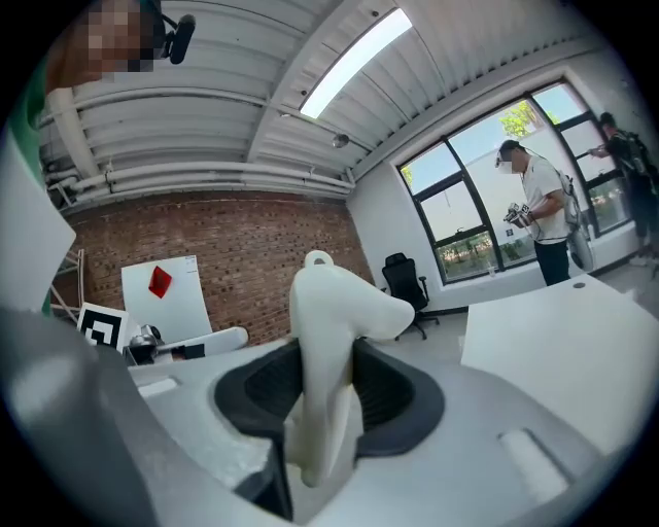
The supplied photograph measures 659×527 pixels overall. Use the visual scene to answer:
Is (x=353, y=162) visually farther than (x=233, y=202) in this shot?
Yes

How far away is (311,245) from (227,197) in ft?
4.099

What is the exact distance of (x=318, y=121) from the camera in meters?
1.442

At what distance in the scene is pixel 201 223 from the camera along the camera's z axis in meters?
1.336

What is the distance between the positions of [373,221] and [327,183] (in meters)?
1.005

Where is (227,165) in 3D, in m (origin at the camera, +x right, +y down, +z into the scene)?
(-1.044, -0.962, 1.239)

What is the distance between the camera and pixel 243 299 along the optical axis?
1437mm

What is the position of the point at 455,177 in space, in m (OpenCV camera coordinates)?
(1.773, -1.193, 1.706)

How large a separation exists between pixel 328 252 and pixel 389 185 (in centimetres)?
146.4

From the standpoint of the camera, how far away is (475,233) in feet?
5.569

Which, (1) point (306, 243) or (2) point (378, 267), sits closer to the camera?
(1) point (306, 243)

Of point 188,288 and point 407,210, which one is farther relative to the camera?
point 407,210

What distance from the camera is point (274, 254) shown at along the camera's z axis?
1778 mm

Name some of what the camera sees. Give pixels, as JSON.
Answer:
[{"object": "soap dish", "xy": [332, 326]}]

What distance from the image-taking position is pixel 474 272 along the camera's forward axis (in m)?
1.793

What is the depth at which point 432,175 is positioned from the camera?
195.7 cm

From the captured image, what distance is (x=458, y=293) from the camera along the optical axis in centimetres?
181.5

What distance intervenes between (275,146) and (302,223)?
42.55 inches
